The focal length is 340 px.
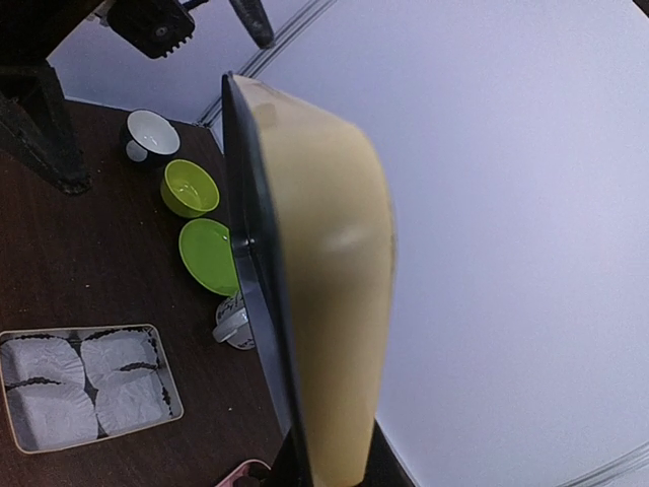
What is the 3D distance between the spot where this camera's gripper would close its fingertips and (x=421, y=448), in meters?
0.701

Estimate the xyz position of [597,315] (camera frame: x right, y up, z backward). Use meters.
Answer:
(0.484, -0.133, -0.480)

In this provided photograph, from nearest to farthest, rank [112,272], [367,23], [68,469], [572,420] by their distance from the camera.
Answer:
[68,469], [112,272], [572,420], [367,23]

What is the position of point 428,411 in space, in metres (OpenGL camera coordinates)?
(0.203, -0.350, -0.628)

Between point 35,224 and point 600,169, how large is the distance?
2.862ft

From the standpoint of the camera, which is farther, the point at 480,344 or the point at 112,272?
the point at 480,344

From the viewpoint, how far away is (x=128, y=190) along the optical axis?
493 mm

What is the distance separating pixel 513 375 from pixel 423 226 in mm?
338

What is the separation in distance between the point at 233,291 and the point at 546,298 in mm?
545

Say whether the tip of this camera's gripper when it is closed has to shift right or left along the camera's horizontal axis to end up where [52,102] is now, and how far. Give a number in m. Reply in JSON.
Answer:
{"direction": "left", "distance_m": 0.116}

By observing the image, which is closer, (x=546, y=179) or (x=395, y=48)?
(x=546, y=179)

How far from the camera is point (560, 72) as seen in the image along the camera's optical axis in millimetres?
481

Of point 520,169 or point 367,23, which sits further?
point 367,23

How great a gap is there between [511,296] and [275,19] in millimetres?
762

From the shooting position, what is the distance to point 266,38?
0.089 m

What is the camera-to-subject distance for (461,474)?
594mm

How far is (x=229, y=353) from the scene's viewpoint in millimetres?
484

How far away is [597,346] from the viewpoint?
47.8 cm

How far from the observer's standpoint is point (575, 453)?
1.592 feet

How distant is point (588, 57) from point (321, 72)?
1.825ft

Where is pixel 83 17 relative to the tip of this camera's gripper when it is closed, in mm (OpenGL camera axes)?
(-112, 155, -12)

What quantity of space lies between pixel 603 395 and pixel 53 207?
971 mm

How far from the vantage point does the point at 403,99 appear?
62.1 cm

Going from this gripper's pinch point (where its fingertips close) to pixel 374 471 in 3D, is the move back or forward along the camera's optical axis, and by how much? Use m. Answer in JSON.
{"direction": "back", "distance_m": 0.031}

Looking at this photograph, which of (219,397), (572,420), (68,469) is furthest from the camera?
(572,420)

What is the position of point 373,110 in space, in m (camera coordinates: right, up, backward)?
(0.088, 0.261, -0.650)

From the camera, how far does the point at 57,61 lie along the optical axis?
0.426m
